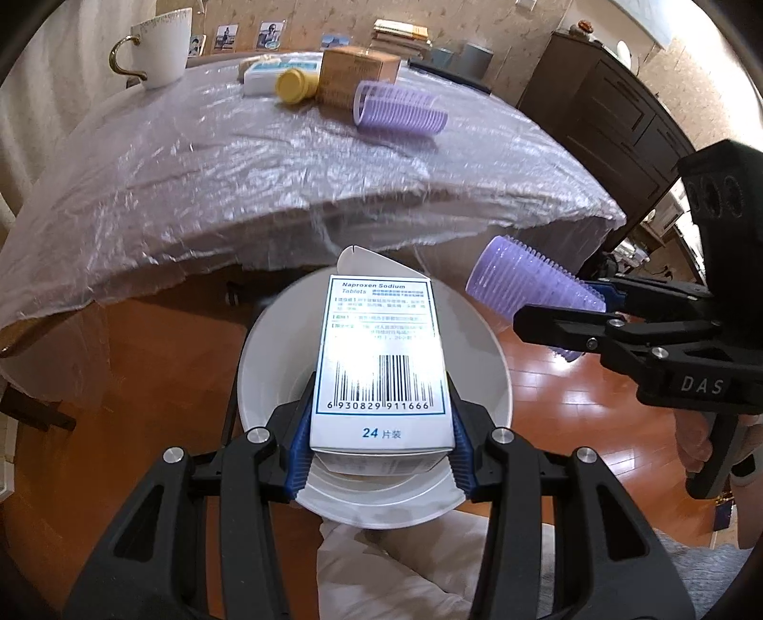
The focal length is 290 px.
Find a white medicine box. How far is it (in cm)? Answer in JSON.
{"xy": [382, 418], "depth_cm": 9.8}
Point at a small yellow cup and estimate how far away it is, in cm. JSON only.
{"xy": [295, 85], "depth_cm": 19.5}
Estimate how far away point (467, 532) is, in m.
0.297
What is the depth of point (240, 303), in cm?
103.6
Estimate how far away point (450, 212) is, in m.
0.187
